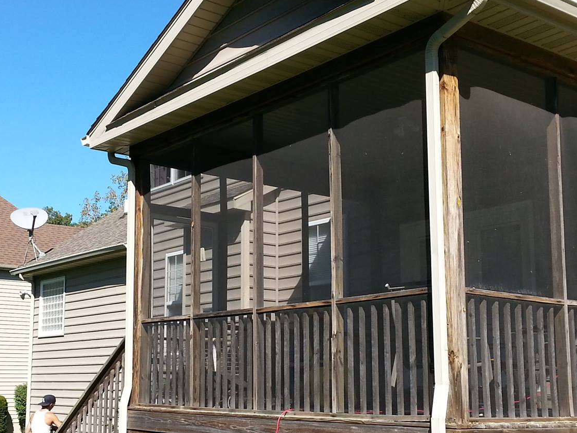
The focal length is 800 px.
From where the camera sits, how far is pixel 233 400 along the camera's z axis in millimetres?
7442

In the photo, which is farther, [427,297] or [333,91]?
[333,91]

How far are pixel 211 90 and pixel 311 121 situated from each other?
104 cm

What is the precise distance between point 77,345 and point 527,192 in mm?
11101

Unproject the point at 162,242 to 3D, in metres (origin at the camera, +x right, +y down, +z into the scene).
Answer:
(-1.46, 0.31, 9.16)

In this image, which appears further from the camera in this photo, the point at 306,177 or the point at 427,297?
the point at 306,177

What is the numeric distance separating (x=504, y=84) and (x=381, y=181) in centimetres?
260

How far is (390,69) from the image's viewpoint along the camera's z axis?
666 centimetres

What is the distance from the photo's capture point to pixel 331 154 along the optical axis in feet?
22.4

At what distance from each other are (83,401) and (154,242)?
2145 millimetres

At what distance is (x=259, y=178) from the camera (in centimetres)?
762

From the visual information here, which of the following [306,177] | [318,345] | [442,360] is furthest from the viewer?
[306,177]

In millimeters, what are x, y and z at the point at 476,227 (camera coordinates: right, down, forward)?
(1878, 122, 8174)

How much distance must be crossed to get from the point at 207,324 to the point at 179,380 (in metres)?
0.77

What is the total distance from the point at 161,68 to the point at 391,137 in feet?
10.1

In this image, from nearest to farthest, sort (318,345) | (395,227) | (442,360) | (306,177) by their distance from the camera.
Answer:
(442,360) → (318,345) → (306,177) → (395,227)

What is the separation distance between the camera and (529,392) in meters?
6.23

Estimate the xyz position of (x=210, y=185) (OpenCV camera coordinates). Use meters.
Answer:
(-0.87, -0.34, 8.83)

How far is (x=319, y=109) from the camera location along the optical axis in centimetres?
745

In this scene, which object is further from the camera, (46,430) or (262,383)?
(46,430)

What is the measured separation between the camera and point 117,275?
49.3ft

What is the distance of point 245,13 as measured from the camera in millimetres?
8095

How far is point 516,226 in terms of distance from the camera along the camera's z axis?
885 cm
